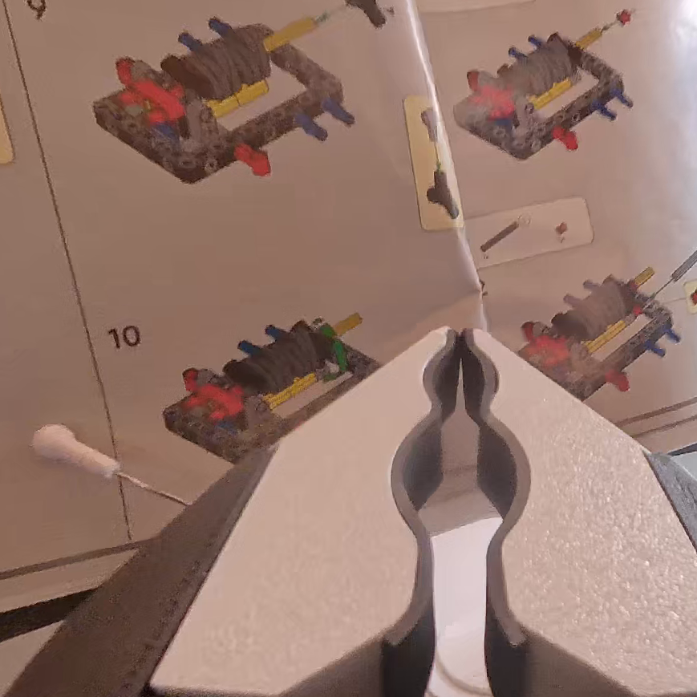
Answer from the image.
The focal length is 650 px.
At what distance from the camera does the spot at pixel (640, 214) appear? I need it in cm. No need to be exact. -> 25 centimetres.
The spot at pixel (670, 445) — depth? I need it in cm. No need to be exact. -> 25 centimetres.
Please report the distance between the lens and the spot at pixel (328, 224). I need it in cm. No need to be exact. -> 22 centimetres.
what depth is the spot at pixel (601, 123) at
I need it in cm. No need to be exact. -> 25 centimetres.
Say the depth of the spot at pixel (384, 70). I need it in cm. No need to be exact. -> 22 centimetres.
